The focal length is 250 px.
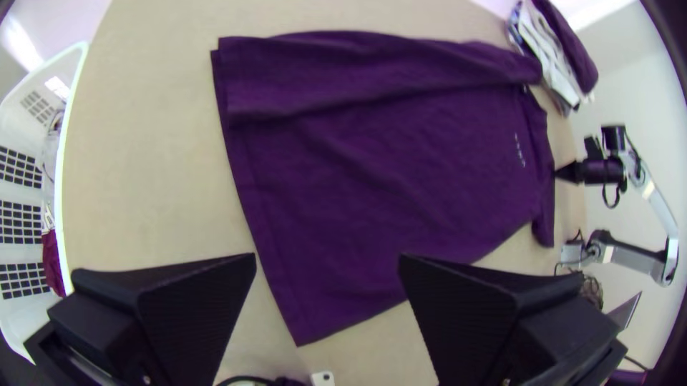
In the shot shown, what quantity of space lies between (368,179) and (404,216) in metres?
0.062

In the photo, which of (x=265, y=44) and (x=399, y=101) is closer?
(x=265, y=44)

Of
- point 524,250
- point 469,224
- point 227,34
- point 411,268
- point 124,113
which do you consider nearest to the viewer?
point 411,268

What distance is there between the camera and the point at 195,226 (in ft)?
0.721

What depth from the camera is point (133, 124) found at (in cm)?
21.0

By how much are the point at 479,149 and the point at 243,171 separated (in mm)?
327

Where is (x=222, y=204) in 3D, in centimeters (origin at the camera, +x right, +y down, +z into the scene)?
(-10.3, 0.7, 22.9)

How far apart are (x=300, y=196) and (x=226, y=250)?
0.091 m

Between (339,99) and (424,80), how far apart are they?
135mm

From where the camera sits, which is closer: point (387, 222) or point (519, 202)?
point (387, 222)

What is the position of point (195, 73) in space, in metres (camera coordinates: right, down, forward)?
(-0.154, -0.146, 0.234)

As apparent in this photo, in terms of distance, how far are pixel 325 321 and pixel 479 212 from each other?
253mm

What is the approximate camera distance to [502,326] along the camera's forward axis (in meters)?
0.044

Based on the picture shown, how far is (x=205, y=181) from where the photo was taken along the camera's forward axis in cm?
22.7

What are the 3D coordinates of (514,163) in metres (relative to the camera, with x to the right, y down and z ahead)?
(0.331, -0.060, 0.339)

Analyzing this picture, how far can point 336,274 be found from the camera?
24.7 cm

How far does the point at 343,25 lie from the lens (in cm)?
28.9

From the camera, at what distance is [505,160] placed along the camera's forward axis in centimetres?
33.3

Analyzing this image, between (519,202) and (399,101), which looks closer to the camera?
(399,101)

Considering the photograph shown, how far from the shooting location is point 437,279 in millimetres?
77

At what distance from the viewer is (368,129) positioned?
0.270 meters

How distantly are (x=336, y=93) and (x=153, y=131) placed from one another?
210 mm

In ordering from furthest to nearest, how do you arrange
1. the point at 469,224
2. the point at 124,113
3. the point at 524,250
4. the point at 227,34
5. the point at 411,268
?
the point at 524,250 > the point at 469,224 > the point at 227,34 > the point at 124,113 > the point at 411,268
